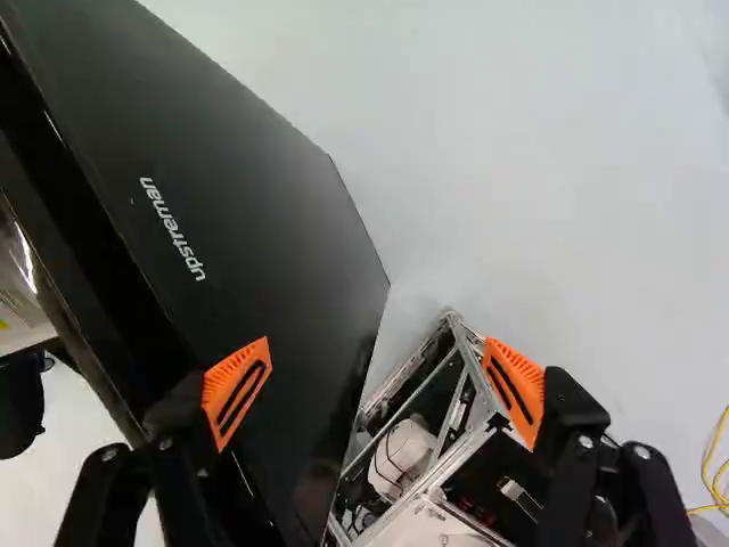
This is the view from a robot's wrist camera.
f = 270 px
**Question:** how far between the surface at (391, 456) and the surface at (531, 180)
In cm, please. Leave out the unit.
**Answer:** 84.0

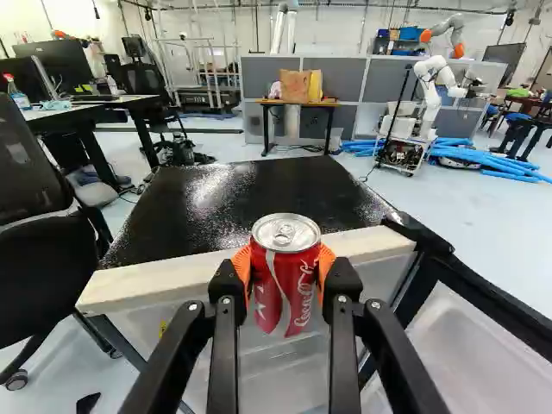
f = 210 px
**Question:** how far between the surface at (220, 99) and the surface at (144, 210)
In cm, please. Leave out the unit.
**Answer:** 564.0

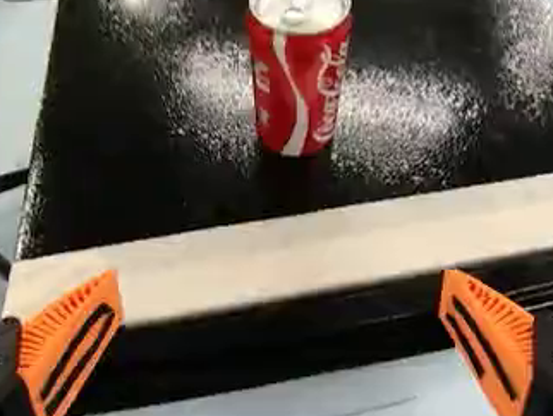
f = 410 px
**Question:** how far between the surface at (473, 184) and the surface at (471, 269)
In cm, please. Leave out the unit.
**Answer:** 6.0

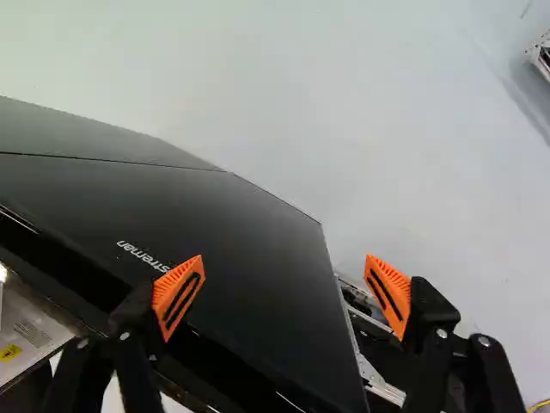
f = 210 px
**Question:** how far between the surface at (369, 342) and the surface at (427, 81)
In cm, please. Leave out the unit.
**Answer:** 95.5

